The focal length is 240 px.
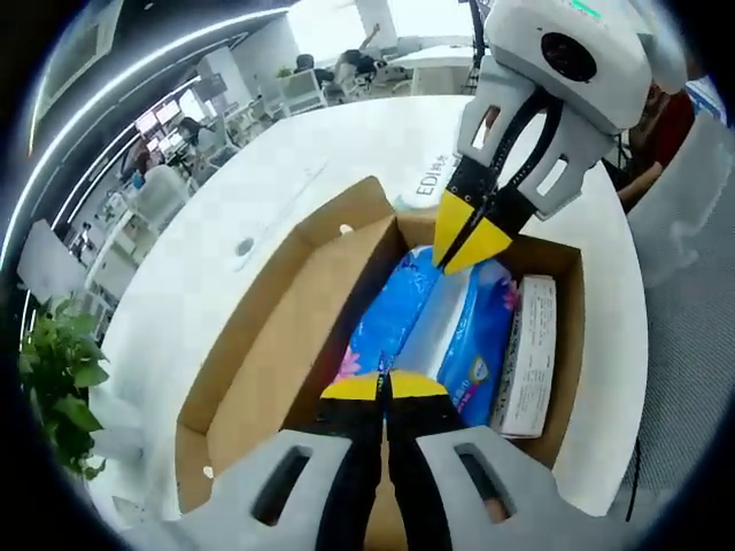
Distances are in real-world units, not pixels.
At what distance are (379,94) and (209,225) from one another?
3889mm

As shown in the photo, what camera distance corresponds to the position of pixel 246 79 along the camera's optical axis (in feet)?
12.858

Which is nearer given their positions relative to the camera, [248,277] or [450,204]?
[450,204]

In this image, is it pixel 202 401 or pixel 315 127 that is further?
pixel 315 127

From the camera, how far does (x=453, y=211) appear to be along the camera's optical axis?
12.8cm

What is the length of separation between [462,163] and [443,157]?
0.173 metres

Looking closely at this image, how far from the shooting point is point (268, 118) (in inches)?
116.98

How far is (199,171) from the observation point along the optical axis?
193.0 cm

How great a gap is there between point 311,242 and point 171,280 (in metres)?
0.397

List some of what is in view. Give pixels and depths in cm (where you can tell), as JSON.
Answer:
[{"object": "blue soft pack", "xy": [442, 321], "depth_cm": 13.5}, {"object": "long white printed carton", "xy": [526, 356], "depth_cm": 13.0}, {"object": "white round table", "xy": [265, 195], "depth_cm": 46.9}, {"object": "open cardboard shoe box", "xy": [287, 344]}]

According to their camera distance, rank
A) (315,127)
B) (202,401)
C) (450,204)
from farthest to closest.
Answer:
(315,127) → (202,401) → (450,204)

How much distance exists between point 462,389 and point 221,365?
24.5cm

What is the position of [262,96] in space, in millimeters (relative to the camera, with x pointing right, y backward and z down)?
(-1655, -2579, -2439)

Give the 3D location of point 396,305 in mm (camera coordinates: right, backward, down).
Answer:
(12, -148, 24)

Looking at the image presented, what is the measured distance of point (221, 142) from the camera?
1.890 meters

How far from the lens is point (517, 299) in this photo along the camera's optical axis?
0.533 feet

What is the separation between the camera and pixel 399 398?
0.265ft

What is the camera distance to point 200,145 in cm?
177.1
